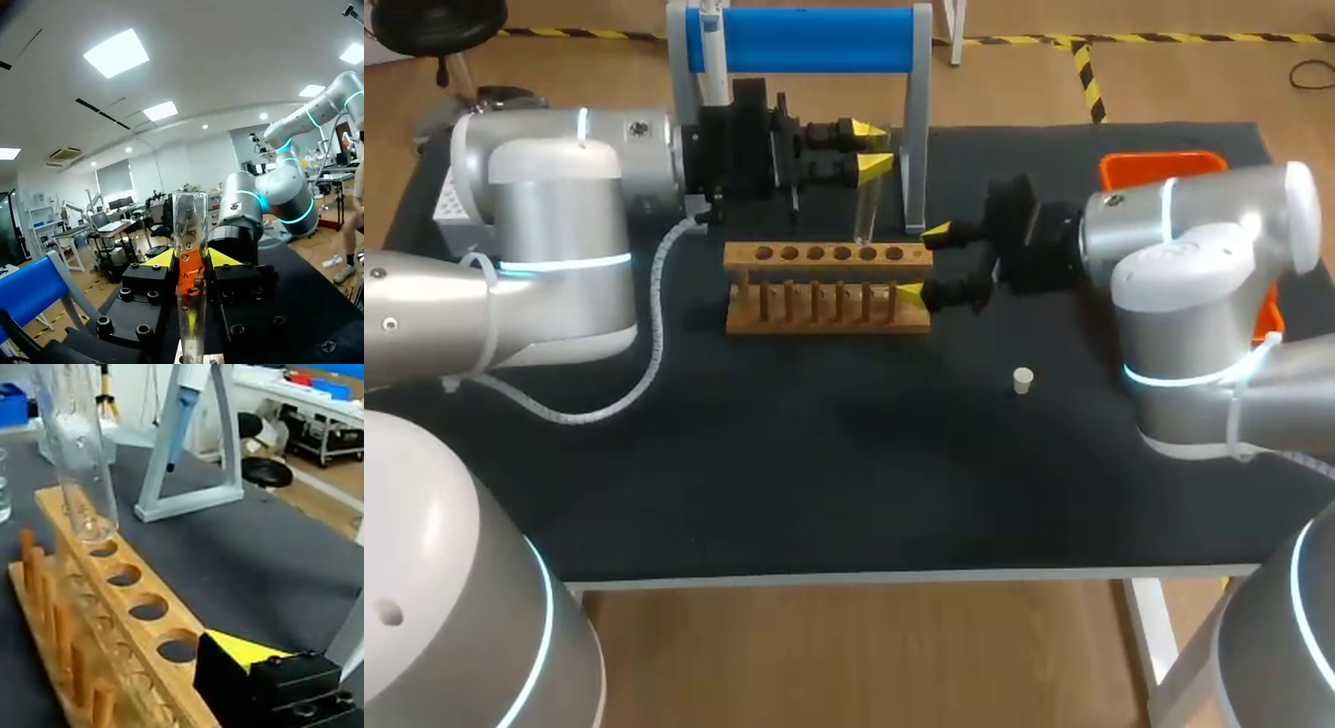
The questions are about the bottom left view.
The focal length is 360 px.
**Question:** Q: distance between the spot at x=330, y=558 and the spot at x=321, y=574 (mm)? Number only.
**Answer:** 38

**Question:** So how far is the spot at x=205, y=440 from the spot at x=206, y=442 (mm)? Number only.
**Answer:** 25

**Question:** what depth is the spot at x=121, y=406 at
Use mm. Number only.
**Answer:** 2471

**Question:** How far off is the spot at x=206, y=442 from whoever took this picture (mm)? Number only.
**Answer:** 3048

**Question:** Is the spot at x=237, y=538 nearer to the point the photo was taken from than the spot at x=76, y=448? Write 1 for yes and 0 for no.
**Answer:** 0

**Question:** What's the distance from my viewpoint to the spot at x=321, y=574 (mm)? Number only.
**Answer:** 378

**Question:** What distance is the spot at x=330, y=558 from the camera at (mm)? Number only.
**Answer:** 405

